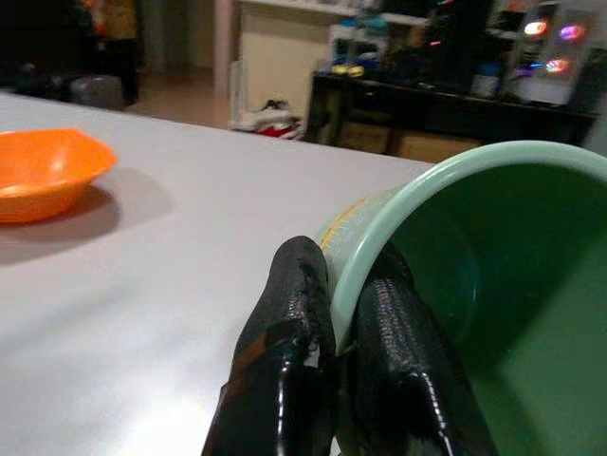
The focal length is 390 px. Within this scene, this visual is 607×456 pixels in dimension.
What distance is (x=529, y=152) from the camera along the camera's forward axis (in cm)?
7.2

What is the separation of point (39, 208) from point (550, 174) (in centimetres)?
41.8

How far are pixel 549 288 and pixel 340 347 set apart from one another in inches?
3.37

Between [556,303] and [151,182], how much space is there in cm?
47.3

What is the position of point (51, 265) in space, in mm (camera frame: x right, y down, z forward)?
(-219, 35, 340)

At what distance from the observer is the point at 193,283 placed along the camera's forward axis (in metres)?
0.340

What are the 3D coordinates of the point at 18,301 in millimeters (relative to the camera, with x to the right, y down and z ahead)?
(-218, 59, 299)

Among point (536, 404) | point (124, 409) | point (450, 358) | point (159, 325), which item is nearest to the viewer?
point (450, 358)

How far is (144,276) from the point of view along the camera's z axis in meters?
0.340

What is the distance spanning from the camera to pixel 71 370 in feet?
0.826

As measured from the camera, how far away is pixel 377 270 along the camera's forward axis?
73 mm

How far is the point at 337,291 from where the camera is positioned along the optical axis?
0.232ft

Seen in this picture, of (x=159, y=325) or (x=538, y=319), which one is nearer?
(x=538, y=319)

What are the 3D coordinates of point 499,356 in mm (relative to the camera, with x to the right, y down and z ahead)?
(67, 44, 131)

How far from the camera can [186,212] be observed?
0.446 meters

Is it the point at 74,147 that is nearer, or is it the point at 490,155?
the point at 490,155

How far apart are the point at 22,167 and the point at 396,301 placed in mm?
511

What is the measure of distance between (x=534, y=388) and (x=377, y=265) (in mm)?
85

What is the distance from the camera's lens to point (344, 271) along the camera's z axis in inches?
2.81

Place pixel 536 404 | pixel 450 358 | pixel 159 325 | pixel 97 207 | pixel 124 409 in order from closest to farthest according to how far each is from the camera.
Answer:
pixel 450 358, pixel 536 404, pixel 124 409, pixel 159 325, pixel 97 207

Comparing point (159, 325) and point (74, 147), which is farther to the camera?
point (74, 147)

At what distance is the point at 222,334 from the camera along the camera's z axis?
0.962ft
